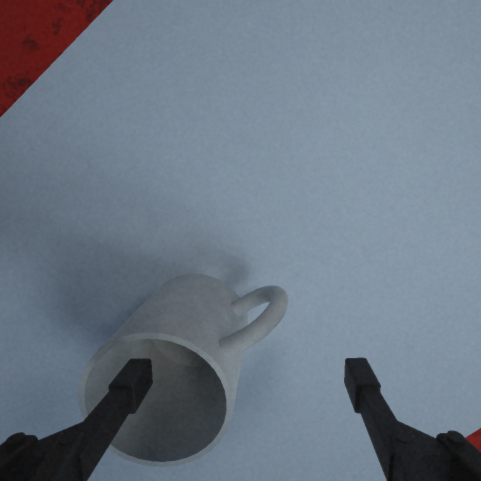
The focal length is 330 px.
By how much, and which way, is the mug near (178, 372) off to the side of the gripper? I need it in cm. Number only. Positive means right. -5.4
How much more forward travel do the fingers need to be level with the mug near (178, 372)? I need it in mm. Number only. 77
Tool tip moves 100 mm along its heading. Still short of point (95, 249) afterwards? No
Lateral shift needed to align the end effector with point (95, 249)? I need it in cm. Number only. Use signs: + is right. -10.8
